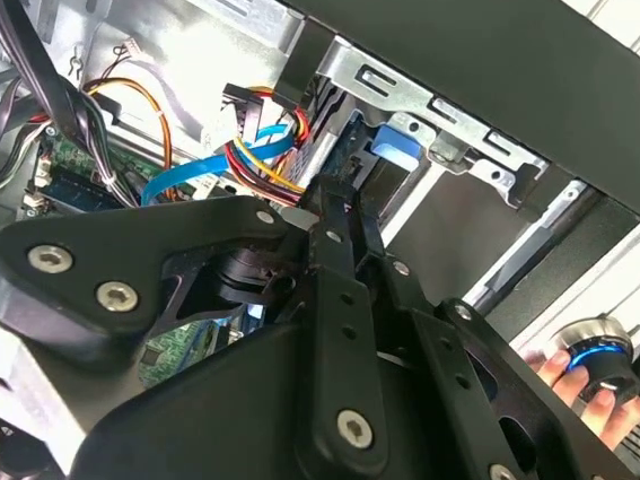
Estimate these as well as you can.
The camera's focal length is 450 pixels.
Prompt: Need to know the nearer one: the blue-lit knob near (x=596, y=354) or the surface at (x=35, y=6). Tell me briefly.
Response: That would be the surface at (x=35, y=6).

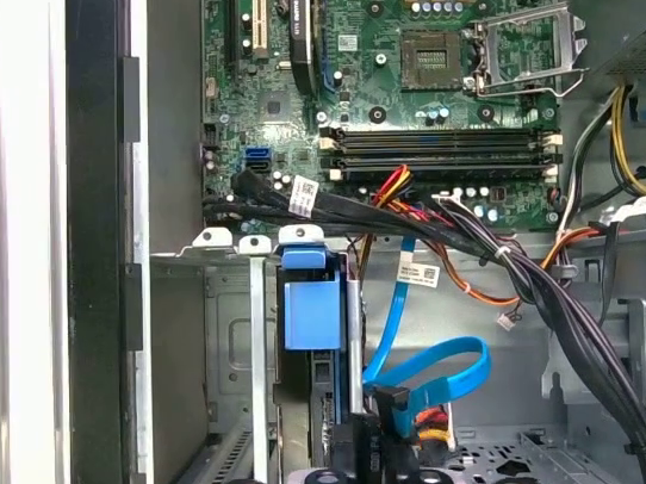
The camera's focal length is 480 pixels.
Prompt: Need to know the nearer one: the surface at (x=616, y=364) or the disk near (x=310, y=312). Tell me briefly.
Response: That would be the disk near (x=310, y=312).

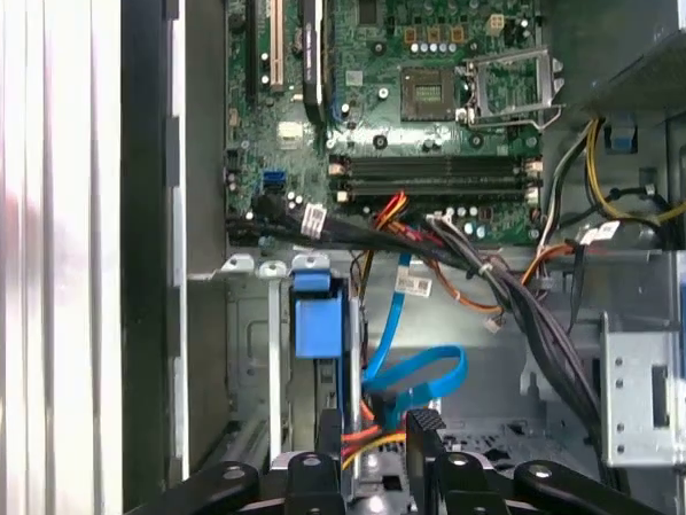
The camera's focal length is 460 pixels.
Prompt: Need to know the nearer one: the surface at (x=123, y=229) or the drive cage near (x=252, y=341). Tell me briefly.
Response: That would be the surface at (x=123, y=229).

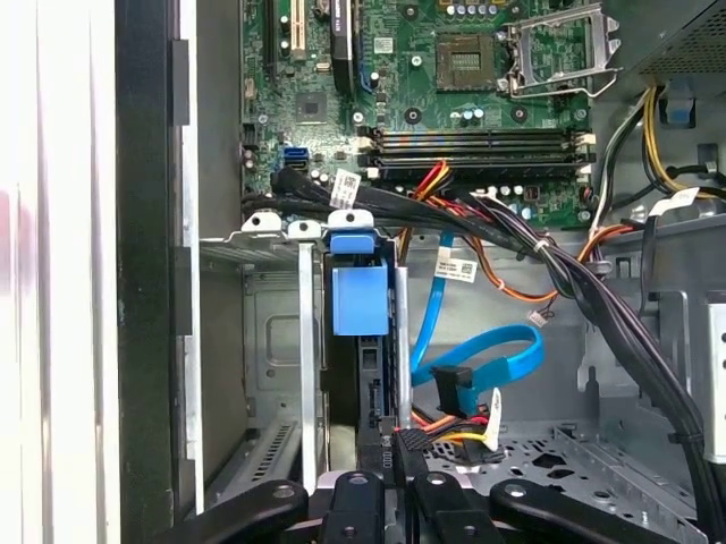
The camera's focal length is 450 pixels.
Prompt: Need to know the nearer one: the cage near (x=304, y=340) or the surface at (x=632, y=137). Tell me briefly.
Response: That would be the cage near (x=304, y=340).

